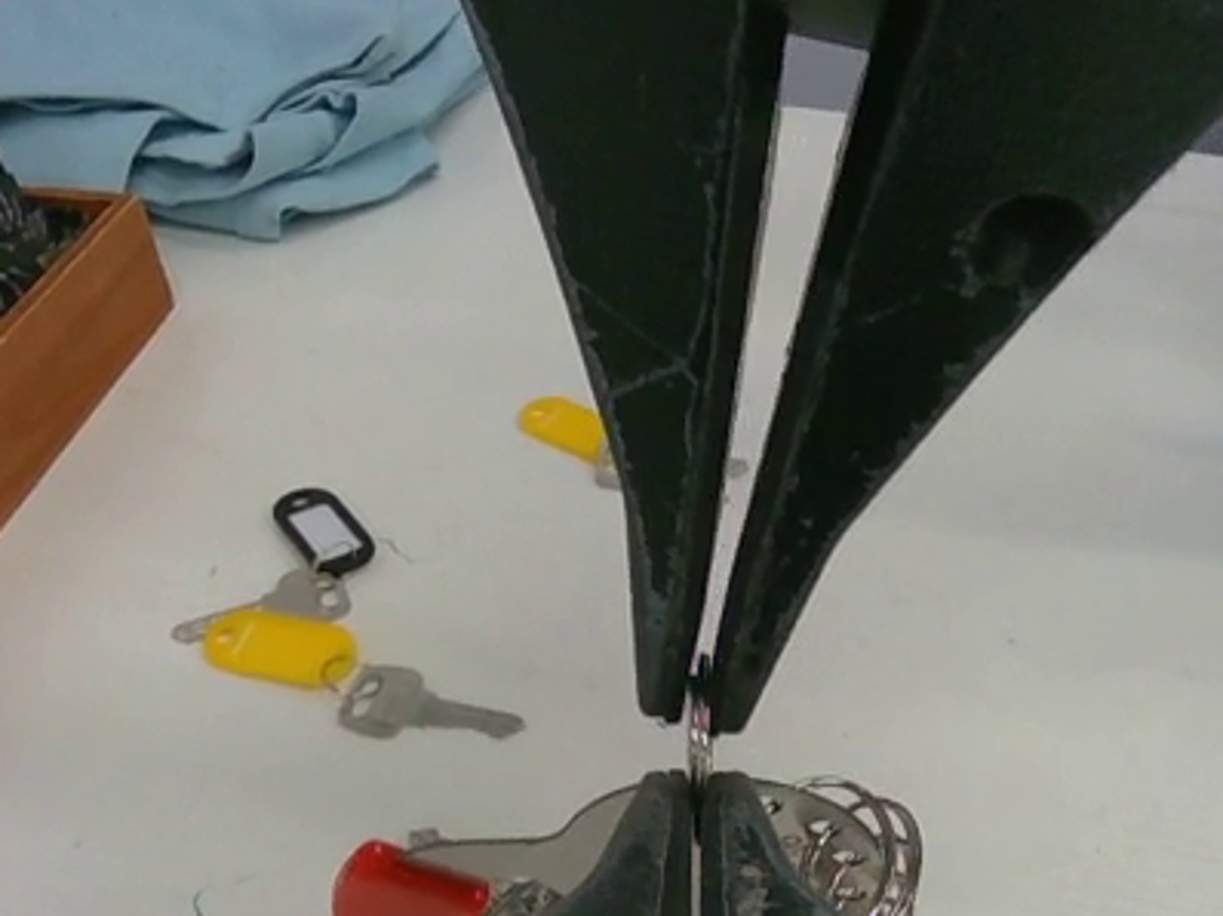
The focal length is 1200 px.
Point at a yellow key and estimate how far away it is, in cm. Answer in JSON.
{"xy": [262, 643], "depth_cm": 35.9}
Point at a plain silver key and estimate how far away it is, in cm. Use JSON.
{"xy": [385, 702], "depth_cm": 34.8}
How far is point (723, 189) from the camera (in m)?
0.082
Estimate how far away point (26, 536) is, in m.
0.392
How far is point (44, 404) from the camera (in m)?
0.409
